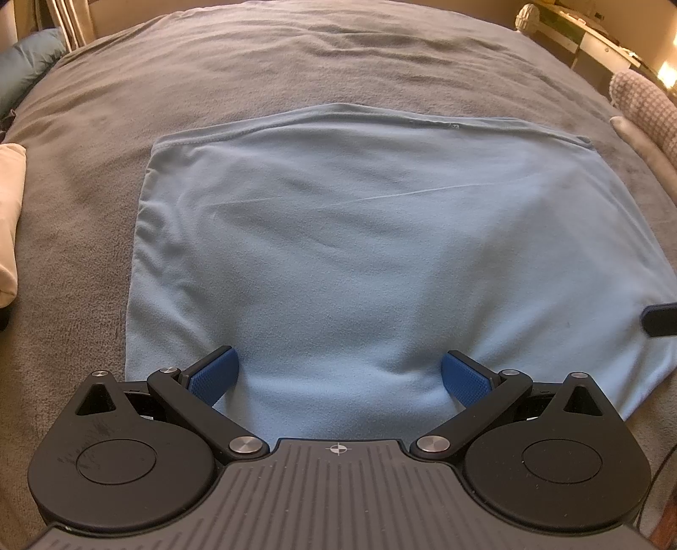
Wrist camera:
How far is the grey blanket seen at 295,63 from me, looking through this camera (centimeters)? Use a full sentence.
The z-distance from the camera to the grey blanket seen at 295,63 is 30.9 centimeters.

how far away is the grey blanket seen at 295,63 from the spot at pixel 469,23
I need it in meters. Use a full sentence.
The Euclidean distance from the spot at pixel 469,23 to the grey blanket seen at 295,63 measures 0.613 meters.

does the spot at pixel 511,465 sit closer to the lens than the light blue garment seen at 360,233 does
yes

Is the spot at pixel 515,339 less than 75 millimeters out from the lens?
no

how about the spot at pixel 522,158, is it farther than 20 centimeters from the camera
yes

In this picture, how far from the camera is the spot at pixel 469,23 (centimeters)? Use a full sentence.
Looking through the camera, the spot at pixel 469,23 is about 56.4 centimeters away.

